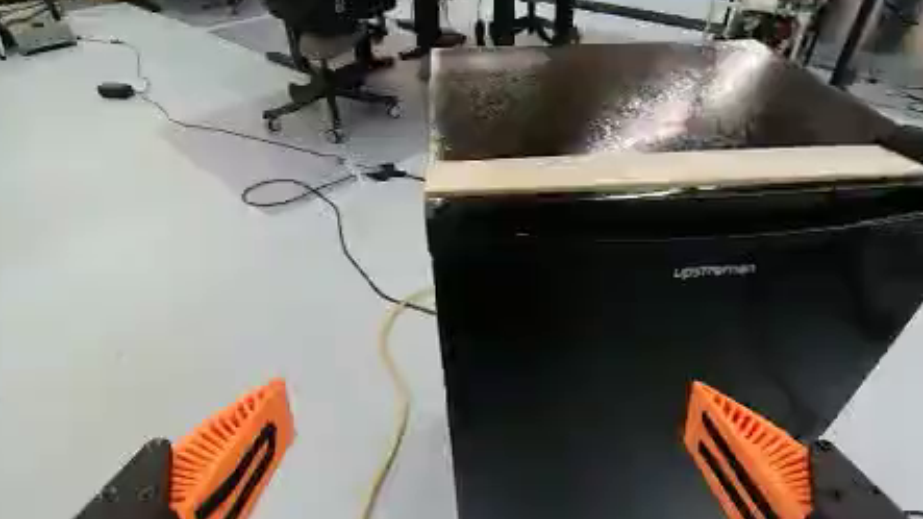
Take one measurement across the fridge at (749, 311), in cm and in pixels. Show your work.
True span ~ 45.8 cm
Edges: (438, 324), (921, 304)
Span in the image = sqrt((921 - 438)**2 + (324 - 304)**2) = 483 px
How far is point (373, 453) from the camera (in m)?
1.097
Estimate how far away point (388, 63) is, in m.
3.145
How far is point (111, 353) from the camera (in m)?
1.316
